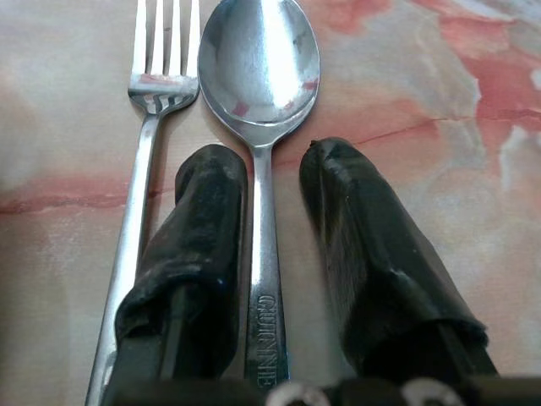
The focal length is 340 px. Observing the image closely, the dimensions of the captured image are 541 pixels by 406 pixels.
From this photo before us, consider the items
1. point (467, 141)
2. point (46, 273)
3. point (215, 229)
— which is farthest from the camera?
point (467, 141)

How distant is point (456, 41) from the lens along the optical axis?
0.427ft

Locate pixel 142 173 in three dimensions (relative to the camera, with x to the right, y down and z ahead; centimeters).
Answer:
(-3.5, -0.7, 9.4)

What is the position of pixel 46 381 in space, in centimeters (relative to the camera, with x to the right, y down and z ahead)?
(-5.0, 4.2, 7.5)

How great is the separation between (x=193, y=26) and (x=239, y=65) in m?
0.033

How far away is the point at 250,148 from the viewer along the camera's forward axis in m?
0.100

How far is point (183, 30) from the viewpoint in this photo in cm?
12.3

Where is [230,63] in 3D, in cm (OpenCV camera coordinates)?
(-1.2, -4.2, 10.5)

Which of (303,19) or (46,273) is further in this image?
(303,19)

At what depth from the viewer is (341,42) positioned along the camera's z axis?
12.8 cm

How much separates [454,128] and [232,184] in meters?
0.094

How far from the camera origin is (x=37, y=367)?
7.7cm

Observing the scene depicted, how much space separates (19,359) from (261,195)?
0.069 metres

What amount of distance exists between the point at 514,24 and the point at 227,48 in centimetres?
12.3

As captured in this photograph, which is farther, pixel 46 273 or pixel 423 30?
pixel 423 30

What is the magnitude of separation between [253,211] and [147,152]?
0.036 metres

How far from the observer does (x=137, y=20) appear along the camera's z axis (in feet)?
0.380

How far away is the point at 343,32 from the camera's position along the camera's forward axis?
12.8 cm

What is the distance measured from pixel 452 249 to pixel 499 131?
0.051 m

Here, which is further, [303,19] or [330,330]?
[303,19]

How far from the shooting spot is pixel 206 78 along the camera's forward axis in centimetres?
10.3

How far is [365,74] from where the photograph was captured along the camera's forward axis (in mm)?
126

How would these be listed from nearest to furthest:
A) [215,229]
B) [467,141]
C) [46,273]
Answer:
[215,229] < [46,273] < [467,141]
